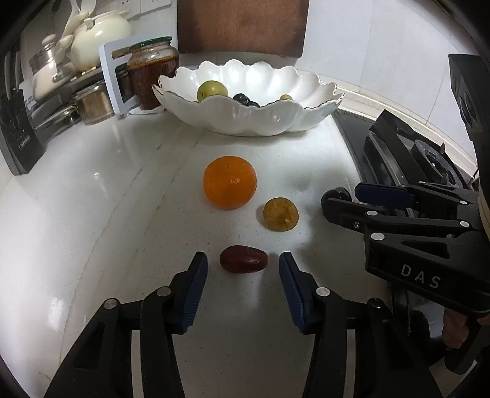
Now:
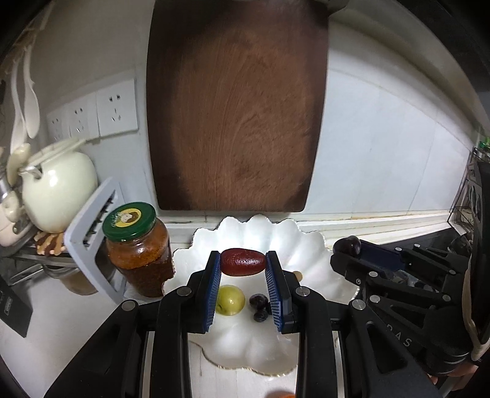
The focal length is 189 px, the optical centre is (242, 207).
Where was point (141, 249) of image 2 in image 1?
[152, 55]
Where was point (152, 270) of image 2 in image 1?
[157, 70]
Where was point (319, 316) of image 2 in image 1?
on the gripper
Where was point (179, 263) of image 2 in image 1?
[181, 74]
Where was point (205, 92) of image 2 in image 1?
out of view
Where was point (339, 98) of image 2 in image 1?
out of view
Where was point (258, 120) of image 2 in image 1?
out of view
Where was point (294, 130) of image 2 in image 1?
out of view
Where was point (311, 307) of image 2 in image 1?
on the gripper
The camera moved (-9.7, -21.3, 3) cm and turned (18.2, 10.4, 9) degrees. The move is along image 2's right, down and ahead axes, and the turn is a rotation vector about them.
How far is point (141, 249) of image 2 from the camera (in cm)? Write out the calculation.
Same point in image 1: (152, 55)
Lens distortion: too large to triangulate
Estimated depth ≈ 21.8 cm
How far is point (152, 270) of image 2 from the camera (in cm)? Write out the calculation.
Same point in image 1: (157, 70)
Lens distortion: too large to triangulate
Estimated depth ≈ 23.5 cm
